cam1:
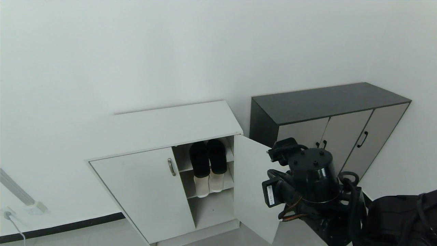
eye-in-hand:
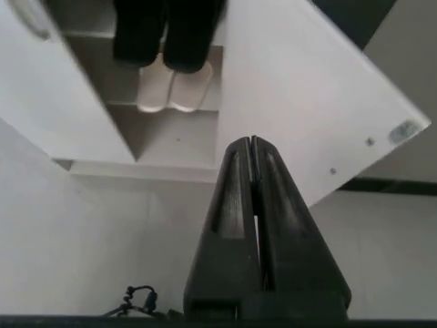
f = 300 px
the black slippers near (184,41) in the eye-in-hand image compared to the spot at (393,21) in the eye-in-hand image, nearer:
spot at (393,21) in the eye-in-hand image
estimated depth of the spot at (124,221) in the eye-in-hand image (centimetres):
112.1
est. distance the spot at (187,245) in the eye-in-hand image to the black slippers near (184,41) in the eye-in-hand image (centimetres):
75.2
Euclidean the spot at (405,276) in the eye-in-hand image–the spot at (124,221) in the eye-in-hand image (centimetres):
106.6
